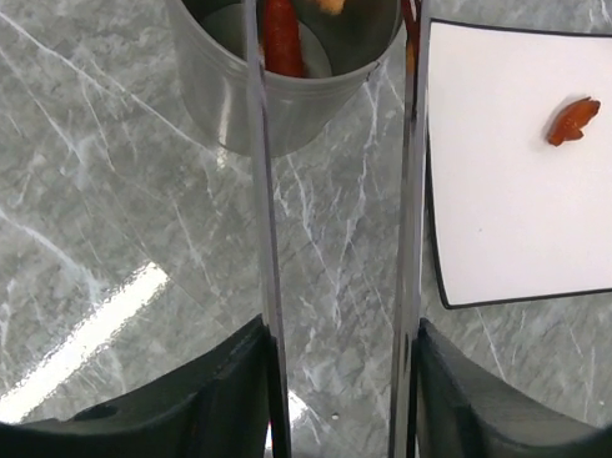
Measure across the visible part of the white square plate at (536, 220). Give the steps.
Real size ≈ 21.2 cm
Edges: (541, 32), (548, 296)
Size in the image = √((548 − 541)² + (296 − 32)²) = 264 px
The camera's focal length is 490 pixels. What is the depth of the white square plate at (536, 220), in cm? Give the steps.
Depth = focal length × real size / size in the image = 490 × 21.2 / 264 = 39.3 cm
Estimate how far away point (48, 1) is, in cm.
30.3
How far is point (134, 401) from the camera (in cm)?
8.3
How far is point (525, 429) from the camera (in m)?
0.068
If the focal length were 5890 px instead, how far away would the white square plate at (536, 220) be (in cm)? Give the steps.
Depth = focal length × real size / size in the image = 5890 × 21.2 / 264 = 473.0 cm
